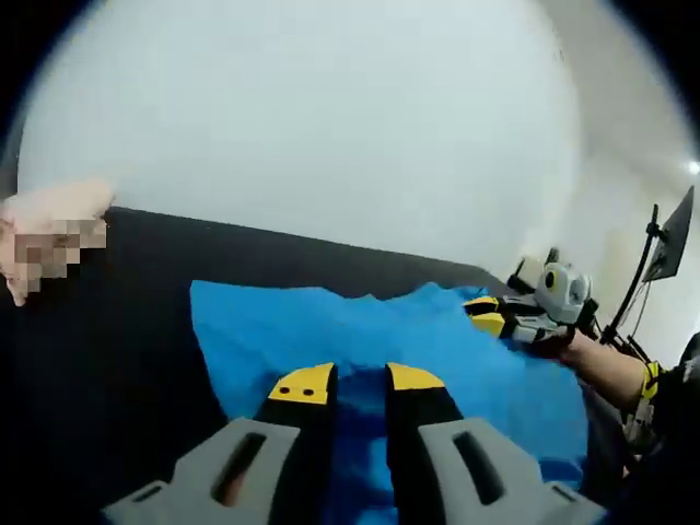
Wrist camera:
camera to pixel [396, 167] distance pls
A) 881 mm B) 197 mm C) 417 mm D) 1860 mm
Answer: C
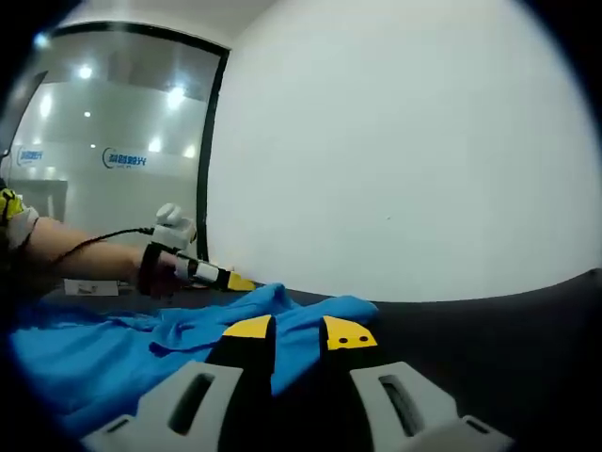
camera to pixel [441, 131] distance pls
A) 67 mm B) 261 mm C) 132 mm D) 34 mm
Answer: B
